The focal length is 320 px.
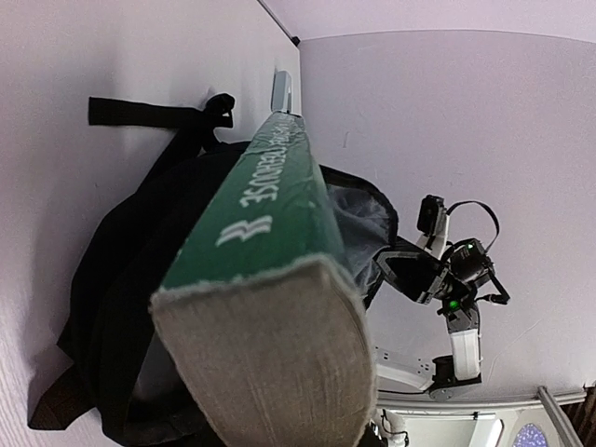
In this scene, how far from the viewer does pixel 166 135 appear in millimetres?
327

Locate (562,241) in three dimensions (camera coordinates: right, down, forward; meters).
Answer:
(0.716, 0.062, 0.617)

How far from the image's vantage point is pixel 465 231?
718mm

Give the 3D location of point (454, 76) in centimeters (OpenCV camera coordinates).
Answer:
(42.9, -36.7, 69.3)

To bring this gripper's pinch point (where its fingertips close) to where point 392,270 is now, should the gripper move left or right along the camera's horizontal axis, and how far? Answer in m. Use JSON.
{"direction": "right", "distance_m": 0.138}

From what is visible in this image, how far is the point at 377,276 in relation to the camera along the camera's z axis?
16.07 inches

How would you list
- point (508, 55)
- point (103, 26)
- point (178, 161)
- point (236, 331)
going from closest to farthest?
point (236, 331)
point (103, 26)
point (178, 161)
point (508, 55)

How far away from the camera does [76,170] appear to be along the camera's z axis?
220 mm

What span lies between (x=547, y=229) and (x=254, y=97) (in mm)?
774

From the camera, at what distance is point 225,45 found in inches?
17.27

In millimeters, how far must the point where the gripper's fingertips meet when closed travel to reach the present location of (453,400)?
938

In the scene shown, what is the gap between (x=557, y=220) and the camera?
621 millimetres

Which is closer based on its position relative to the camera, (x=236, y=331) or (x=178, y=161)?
(x=236, y=331)

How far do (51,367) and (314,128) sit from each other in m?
0.777

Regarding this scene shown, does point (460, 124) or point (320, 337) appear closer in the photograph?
point (320, 337)

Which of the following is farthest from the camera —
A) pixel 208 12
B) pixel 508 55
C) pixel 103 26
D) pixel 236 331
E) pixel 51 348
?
pixel 508 55

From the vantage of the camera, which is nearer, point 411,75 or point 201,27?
point 201,27

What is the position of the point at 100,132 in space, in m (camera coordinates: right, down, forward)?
(-0.170, -0.076, 0.242)

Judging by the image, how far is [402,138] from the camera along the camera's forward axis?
75.4 cm

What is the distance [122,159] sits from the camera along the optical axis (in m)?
0.270

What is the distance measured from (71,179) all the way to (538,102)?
3.160 feet

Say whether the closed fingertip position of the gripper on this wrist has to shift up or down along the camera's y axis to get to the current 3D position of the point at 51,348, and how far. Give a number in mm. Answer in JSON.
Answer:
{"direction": "down", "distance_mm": 52}

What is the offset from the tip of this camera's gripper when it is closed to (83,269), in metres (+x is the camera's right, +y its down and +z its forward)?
(-0.165, -0.011, 0.120)

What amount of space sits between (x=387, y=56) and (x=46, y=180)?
0.820 metres

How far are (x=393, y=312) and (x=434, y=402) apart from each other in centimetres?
32.7

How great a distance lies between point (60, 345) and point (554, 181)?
3.237 feet

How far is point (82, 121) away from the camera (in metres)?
0.221
